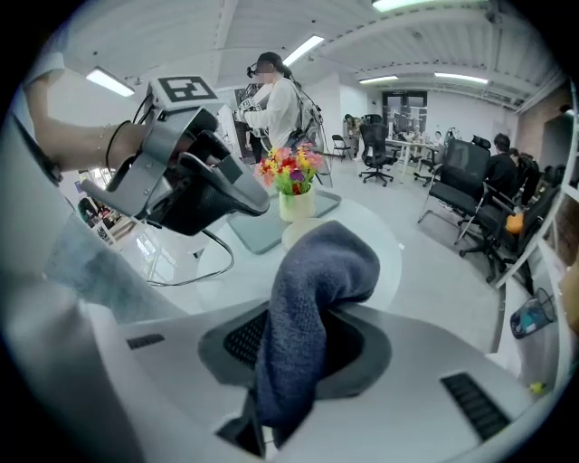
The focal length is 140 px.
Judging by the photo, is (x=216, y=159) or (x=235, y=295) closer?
(x=216, y=159)

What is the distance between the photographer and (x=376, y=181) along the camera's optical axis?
2159 mm

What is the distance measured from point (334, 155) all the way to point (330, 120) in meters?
1.07

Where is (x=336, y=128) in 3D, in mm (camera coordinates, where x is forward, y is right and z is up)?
(3362, 1258, 2942)

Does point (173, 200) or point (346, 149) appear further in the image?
point (346, 149)

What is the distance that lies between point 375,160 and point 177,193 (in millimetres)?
2445

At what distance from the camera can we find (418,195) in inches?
63.52

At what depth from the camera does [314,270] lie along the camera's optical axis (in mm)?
79

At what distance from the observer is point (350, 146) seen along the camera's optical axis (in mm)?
3419

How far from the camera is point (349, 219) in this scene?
0.36 metres

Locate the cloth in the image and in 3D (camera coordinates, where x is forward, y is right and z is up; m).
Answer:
(317, 271), at (0.079, 0.014, -0.025)

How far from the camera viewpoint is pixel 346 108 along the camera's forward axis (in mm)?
2979

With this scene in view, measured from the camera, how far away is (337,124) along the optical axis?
325.6 cm

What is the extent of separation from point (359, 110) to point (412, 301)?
491.3 cm

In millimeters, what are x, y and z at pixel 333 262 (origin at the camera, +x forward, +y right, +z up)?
(85, 26, -21)

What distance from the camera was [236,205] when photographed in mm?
146

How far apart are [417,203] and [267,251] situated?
2167 millimetres

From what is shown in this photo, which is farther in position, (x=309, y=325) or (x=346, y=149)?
(x=346, y=149)

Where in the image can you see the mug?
(296, 232)
